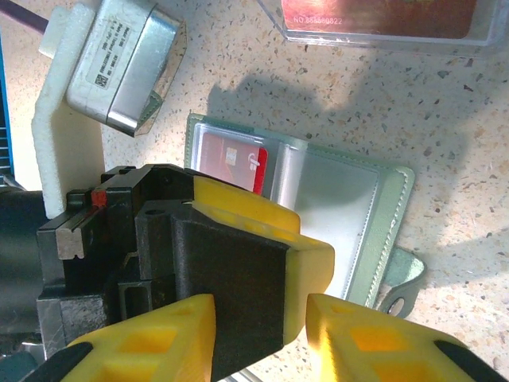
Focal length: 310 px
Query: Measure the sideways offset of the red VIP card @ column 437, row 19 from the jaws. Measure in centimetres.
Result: right by 7.3 cm
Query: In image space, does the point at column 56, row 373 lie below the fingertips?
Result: yes
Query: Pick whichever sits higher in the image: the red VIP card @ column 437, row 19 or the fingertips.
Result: the red VIP card @ column 437, row 19
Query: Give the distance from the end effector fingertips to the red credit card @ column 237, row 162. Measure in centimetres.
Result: 12.0 cm
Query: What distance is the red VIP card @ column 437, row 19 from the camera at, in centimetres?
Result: 12.6 cm
